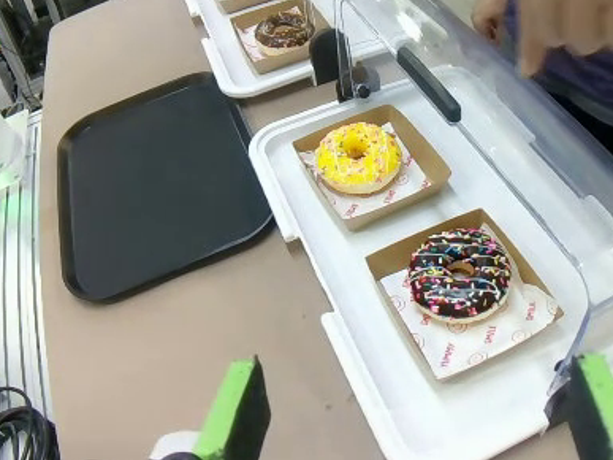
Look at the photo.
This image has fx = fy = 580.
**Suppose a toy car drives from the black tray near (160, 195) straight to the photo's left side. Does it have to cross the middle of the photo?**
No.

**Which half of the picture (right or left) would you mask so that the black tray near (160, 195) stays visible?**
Right.

